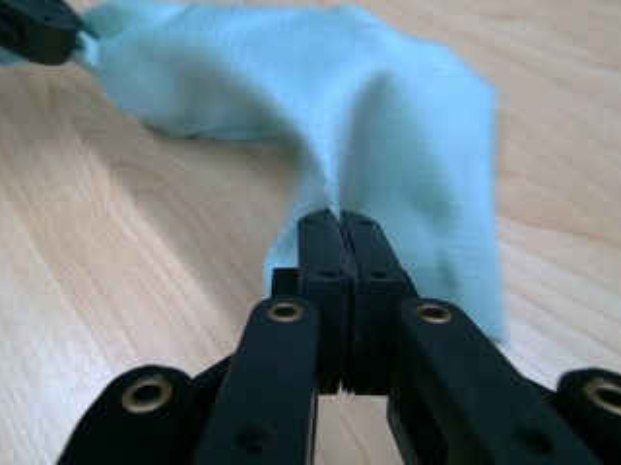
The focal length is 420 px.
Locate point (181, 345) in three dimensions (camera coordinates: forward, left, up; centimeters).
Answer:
(15.0, 4.6, -4.1)

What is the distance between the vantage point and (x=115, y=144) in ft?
0.667

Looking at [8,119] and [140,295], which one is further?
[8,119]

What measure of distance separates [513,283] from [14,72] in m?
0.281

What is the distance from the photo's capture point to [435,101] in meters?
0.184

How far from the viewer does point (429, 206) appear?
6.79 inches

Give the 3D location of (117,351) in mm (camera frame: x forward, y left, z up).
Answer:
(150, 70, -43)

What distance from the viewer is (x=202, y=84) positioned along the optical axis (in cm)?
16.7

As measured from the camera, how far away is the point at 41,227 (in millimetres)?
179

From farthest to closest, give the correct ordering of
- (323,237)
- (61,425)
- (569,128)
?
1. (569,128)
2. (61,425)
3. (323,237)

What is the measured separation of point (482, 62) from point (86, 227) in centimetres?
21.3

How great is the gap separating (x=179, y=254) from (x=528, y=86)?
0.189 meters

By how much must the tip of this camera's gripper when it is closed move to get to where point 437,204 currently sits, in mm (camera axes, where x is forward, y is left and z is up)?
(59, -45, 18)

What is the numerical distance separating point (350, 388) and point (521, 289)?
104 millimetres

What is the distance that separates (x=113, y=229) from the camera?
177mm

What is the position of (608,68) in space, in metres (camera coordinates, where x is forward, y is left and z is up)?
(0.220, -0.154, 0.085)

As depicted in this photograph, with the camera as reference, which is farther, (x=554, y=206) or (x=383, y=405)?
(x=554, y=206)

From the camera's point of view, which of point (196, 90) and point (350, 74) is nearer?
point (350, 74)

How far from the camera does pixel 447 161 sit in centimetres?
17.3

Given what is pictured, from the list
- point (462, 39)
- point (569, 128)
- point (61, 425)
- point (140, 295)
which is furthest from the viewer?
point (462, 39)

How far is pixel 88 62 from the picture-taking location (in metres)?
0.180

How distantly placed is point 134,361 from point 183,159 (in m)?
0.094

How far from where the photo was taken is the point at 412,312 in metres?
0.074

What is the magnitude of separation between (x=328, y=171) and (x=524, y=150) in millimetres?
117

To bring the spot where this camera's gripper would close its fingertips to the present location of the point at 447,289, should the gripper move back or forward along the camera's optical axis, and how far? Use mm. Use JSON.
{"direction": "forward", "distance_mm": 46}

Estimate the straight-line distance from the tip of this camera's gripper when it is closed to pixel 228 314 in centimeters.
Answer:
6.2

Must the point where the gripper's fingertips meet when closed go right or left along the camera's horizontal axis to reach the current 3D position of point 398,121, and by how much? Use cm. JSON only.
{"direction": "right", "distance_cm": 3.0}
